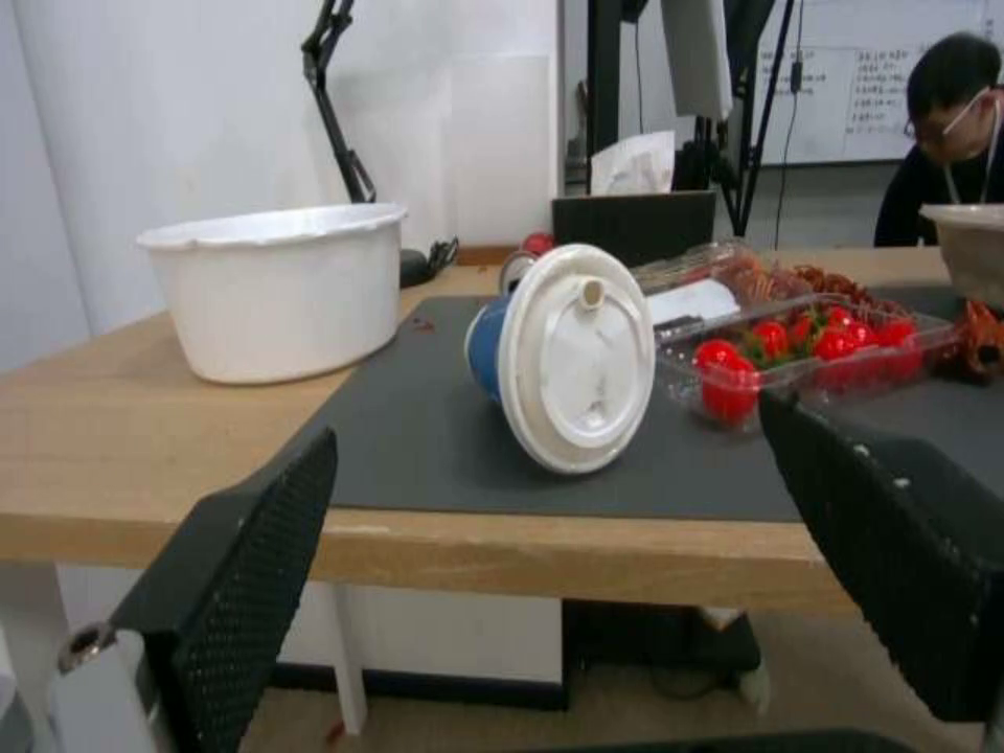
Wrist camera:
Hey, how wide's the cup at (565, 356)?
8.7 cm wide.
Distance of the cup at (565, 356) from the lens?
Looks like 24.8 cm.
